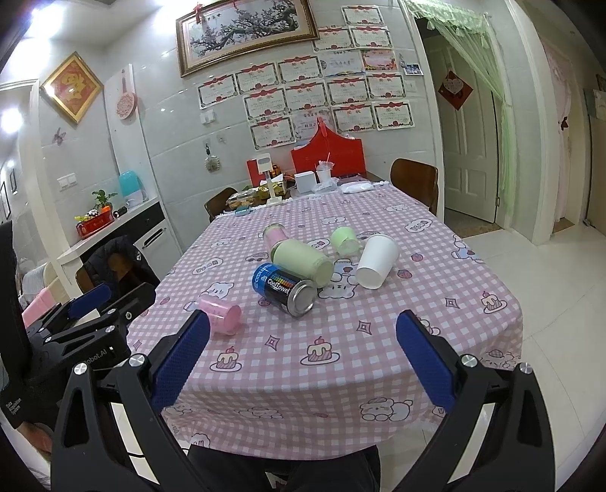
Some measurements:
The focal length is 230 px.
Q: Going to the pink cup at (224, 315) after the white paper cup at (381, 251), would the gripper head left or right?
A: left
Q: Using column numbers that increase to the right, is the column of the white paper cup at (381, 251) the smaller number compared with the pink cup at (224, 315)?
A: no
